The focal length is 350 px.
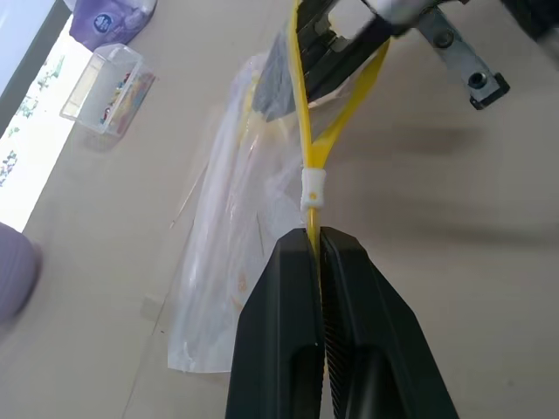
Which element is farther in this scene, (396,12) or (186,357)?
(186,357)

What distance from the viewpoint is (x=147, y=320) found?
225mm

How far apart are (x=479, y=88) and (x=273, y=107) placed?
95 millimetres

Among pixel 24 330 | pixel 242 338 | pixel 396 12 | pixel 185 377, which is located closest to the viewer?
pixel 242 338

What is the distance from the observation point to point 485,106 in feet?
0.430

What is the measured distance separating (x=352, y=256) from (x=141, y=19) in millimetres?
507

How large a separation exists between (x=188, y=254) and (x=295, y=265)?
16.3 centimetres

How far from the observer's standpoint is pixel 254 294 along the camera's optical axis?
7.1 centimetres

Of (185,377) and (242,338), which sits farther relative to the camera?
(185,377)

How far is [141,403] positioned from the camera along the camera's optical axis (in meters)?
0.202

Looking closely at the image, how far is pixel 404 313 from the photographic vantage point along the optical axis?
0.065m

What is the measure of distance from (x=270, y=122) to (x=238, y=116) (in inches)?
2.02

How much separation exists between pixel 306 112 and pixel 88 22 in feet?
1.619

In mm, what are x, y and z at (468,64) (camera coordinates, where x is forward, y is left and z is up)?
(123, -69, 54)

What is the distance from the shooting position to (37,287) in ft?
1.184

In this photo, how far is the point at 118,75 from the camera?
39.4cm

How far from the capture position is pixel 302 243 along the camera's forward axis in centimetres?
8.2

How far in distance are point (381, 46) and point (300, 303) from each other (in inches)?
4.92

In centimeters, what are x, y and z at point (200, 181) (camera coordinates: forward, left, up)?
(24.4, 5.6, 2.3)

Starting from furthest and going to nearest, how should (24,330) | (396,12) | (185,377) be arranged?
(24,330) > (185,377) > (396,12)

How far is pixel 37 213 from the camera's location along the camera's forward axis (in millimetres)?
450

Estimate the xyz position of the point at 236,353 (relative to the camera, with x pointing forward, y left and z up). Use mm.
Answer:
(61, 8, -25)

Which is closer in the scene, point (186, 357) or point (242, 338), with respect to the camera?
point (242, 338)
